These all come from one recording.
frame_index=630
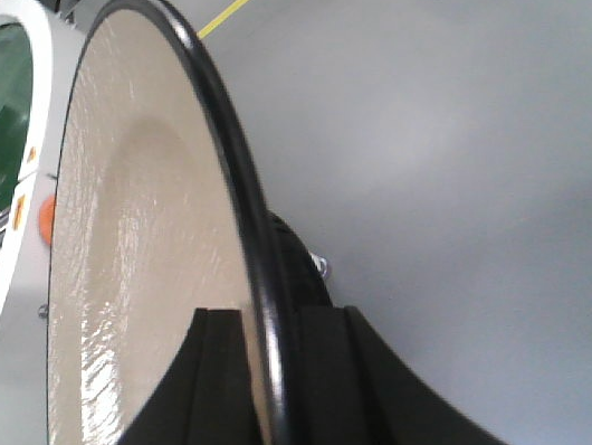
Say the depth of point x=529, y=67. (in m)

1.29 metres

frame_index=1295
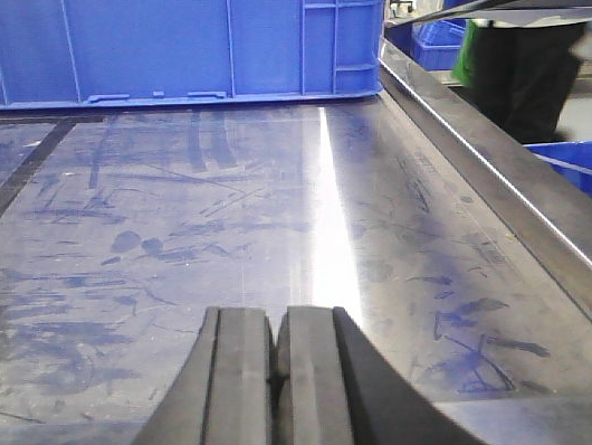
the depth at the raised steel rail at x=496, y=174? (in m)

0.34 metres

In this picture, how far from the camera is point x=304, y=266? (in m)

0.27 metres

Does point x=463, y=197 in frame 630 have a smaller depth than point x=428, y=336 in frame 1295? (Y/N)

N

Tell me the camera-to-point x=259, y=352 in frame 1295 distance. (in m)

0.09 metres

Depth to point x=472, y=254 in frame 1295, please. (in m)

0.28 metres

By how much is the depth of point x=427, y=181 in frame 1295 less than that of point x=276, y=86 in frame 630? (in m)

1.47 metres

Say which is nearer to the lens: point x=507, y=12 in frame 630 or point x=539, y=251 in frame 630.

point x=539, y=251 in frame 630

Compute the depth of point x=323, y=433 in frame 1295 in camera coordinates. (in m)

0.08 metres

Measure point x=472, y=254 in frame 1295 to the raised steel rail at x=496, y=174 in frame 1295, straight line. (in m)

0.09 metres

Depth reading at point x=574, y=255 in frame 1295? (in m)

0.25 metres

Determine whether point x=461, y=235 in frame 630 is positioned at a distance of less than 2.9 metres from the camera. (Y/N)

Y

